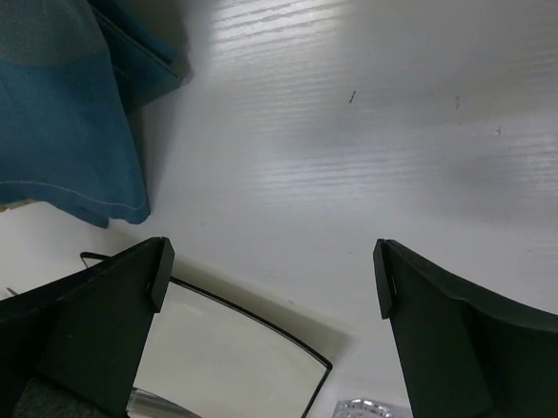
Operator: Between the plate at [230, 373] and the placemat at [58, 135], what's closest to the camera? Tell me briefly.
Robot: The closer one is the placemat.
Operator: I'd like the distance from the camera to the worktop at [402, 115]. Tell me briefly.
Robot: About 168 millimeters from the camera.
Operator: Let me know the depth of point [545, 55]. Tell me briefly.
Robot: I'd say 139 millimeters.
Operator: The worktop at [402, 115] and the plate at [230, 373]: distance? Tell me briefly.
Robot: Somewhere around 308 millimeters.
Operator: Let me know whether point [16, 204] is farther from the camera than 640 millimeters. Write 1 for yes and 0 for no.
Robot: 0
Operator: how far apart point [375, 153] and the placemat at [58, 135]
Tell me briefly.
Robot: Roughly 159 millimeters.
